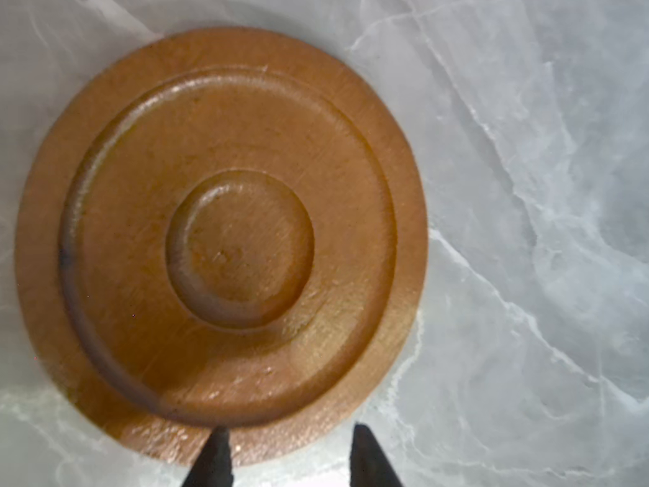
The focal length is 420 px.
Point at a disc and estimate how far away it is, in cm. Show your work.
Location: (220, 246)
Endpoints: (17, 243), (425, 247)
Size in pixels = √((425 - 17)² + (247 - 243)²) = 408 px
True size ≈ 10.9 cm
Distance = focal length × true size / size in pixels = 420 × 10.9 / 408 = 11.2 cm
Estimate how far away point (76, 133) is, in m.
0.100
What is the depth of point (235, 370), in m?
0.118
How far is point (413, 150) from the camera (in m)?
0.136
